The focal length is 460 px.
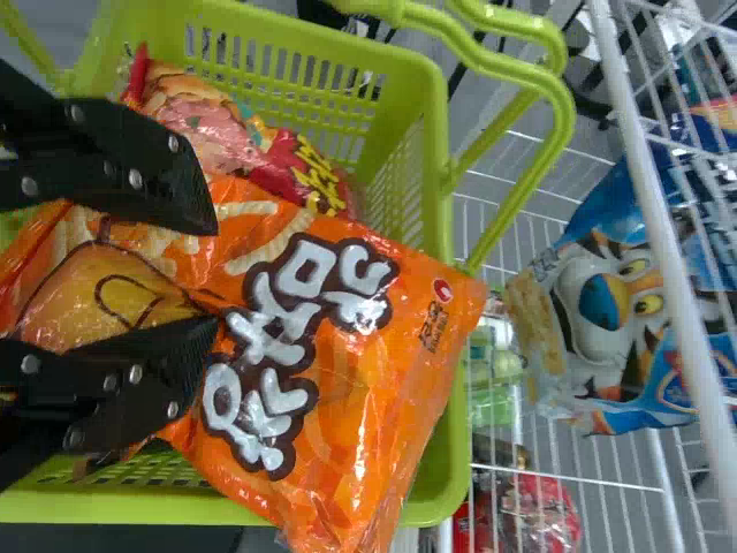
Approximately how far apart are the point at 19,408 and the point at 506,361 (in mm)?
717

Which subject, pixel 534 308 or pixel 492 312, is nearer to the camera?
pixel 534 308

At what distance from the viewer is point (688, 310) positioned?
0.683ft

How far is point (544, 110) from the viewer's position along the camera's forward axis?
196.8cm

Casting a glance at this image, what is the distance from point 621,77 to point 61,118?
1.032 feet

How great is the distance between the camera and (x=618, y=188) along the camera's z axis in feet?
1.446

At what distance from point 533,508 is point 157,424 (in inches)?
18.50

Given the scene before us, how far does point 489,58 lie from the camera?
0.172 meters

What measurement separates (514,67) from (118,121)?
139 mm

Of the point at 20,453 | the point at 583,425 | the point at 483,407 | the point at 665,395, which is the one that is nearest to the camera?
the point at 20,453

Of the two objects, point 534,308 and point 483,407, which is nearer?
point 534,308

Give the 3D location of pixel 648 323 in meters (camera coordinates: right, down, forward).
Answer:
(0.231, 0.042, 0.378)

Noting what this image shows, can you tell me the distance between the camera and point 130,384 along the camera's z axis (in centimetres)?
13.1

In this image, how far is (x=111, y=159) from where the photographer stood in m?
0.121

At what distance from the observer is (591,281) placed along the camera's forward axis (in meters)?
0.431

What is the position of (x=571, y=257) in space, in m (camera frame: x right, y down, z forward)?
(0.201, -0.017, 0.460)

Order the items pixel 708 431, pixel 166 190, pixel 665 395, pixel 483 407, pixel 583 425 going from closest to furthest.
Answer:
pixel 166 190, pixel 708 431, pixel 665 395, pixel 583 425, pixel 483 407

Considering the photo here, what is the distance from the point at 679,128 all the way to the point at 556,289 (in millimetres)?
179

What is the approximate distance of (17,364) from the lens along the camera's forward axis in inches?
3.90

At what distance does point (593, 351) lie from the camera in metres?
0.414

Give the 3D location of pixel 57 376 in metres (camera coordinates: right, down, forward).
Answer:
(-0.076, 0.025, 0.108)

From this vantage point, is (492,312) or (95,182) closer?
(95,182)

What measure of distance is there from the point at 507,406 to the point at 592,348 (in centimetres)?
34.0
